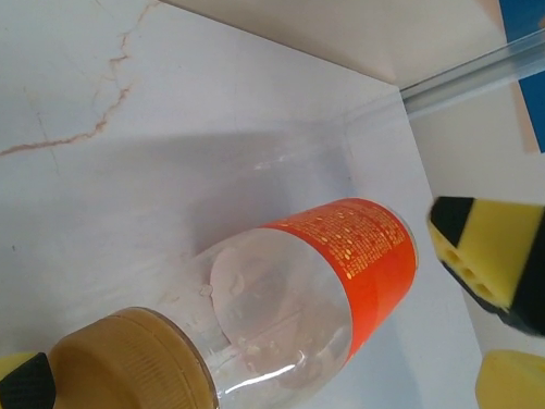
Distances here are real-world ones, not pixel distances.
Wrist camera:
distance from point column 389, row 297 to point column 194, row 203 is roughly 8.4 cm
From point column 485, row 230 to point column 323, row 26 it is 16.8 cm.
Of point column 389, row 297 and point column 318, row 376, the camera is farther from point column 389, row 297.
The range from the camera to point column 242, row 139 is 21.4 cm.
Seen from the camera, point column 194, row 203 lies at a depth of 17.2 cm.
The range from the camera to point column 399, row 350 is 31.8 cm.
